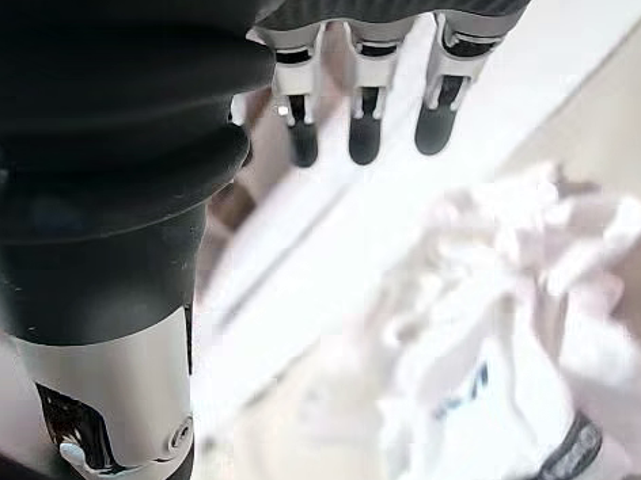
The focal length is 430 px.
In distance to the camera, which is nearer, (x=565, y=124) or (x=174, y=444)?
(x=174, y=444)

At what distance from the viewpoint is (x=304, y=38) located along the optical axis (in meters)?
0.120

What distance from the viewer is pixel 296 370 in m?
0.510

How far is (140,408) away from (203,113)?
2.13 inches

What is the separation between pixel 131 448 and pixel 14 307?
37mm

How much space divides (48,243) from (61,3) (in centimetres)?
2.6

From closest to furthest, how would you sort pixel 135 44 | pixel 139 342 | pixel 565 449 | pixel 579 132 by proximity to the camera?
1. pixel 135 44
2. pixel 139 342
3. pixel 565 449
4. pixel 579 132

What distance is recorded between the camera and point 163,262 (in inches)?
2.54

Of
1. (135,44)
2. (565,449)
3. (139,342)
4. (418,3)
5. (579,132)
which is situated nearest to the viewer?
(135,44)

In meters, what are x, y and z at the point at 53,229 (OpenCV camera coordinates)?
(-0.031, -0.001, 0.049)

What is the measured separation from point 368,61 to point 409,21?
1.30 inches

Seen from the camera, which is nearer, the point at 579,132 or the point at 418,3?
the point at 418,3

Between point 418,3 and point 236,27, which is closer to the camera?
point 236,27

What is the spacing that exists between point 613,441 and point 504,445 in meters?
0.037

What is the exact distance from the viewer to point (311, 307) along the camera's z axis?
599 mm

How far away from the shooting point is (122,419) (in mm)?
75

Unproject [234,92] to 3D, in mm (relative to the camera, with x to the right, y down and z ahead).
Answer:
(-12, -21, 61)

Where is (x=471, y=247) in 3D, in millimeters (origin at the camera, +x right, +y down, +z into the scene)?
(96, 5, 273)

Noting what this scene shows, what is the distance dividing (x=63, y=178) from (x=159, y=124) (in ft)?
0.043

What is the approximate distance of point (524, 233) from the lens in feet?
0.831

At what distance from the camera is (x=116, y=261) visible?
0.193 ft

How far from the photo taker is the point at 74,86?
1.73 inches

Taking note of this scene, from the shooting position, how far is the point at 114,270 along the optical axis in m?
0.059
